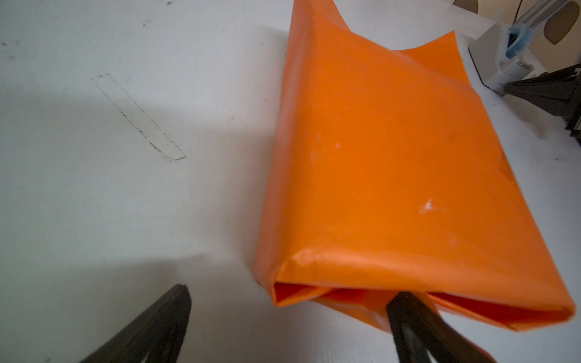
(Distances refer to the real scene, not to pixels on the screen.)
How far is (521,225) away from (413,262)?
85 millimetres

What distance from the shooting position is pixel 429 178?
108 mm

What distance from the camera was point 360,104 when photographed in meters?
0.118

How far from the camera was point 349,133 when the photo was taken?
0.106 metres

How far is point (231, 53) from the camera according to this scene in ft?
0.654

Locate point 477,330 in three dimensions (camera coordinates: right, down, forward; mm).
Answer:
(146, 109, 157)

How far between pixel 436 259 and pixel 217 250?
0.384ft

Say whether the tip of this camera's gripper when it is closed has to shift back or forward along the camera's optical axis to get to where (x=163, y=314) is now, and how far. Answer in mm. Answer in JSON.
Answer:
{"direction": "back", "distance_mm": 19}

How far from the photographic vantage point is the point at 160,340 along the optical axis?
0.079m

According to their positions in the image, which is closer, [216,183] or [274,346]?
[274,346]

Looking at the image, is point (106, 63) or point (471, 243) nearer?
point (471, 243)

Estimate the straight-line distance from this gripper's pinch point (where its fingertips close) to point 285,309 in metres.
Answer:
0.039

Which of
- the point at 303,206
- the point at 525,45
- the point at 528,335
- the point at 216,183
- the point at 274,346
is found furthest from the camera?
the point at 525,45

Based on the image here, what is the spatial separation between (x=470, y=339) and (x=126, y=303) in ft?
0.760

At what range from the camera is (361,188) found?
0.309ft

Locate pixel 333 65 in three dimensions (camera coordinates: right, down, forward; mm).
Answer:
(28, -68, 129)

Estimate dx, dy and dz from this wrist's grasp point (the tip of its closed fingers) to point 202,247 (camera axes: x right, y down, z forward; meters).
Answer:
(-0.054, -0.011, 0.031)

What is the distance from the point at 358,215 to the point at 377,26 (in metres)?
0.353

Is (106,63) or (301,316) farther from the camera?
(106,63)

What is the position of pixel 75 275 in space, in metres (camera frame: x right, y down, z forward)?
(-0.111, 0.046, 0.105)

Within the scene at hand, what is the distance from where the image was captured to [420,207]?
9.8 cm

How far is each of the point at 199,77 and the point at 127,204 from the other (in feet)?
0.372

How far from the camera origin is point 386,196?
0.096 meters

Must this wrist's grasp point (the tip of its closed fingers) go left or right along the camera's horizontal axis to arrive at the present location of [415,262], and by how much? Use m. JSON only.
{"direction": "right", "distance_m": 0.053}

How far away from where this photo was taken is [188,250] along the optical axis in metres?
0.123

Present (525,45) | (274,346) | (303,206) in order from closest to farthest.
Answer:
(303,206) → (274,346) → (525,45)
